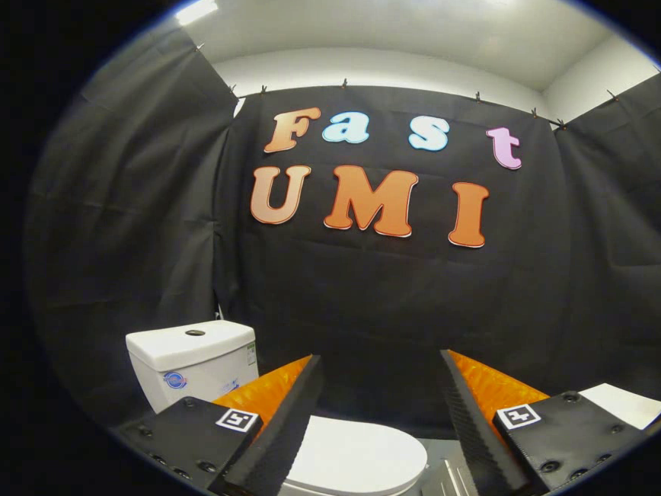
Q1. Could you estimate how much farther the spot at (441, 78) is from the camera than the spot at (472, 296)? Measure in millimetres. A rough figure will do. Format: JSON
A1. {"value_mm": 247}

Q2. Could you estimate how much farther the spot at (205, 211) is from the camera than the spot at (447, 440)? Measure in millimetres. A rough figure will do. Format: JSON
A2. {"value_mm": 510}

Q3. is the camera less than 940 mm away from the spot at (293, 168)
Format: JSON
A3. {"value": false}

Q4. From where this photo was taken, how far away is the spot at (301, 268)? Measure in millimetres. A rough figure will do. Format: JSON
A4. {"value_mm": 1126}

Q5. How far is the spot at (543, 196) from where the picture was taken? Measure in millimetres. A rough figure will do. Format: JSON
A5. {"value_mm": 861}

